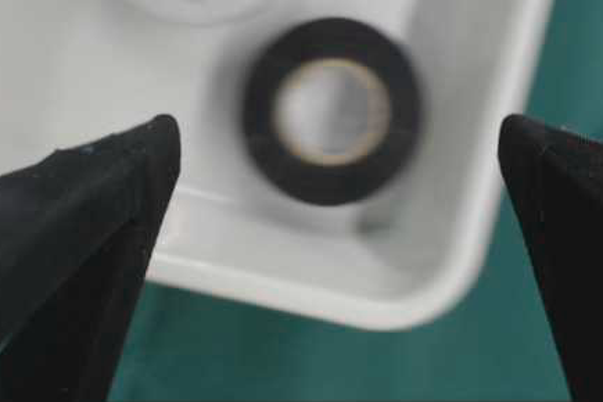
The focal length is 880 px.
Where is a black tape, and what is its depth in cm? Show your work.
Location: (327, 38)
Edges: (331, 18), (331, 204)
Apparent span = 204 - 18 = 186 px
Real span: about 6.4 cm
Distance = focal length * real span / apparent span = 880 * 6.4 / 186 = 30.3 cm
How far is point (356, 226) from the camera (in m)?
0.325
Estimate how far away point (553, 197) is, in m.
0.136
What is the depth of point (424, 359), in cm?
33.0
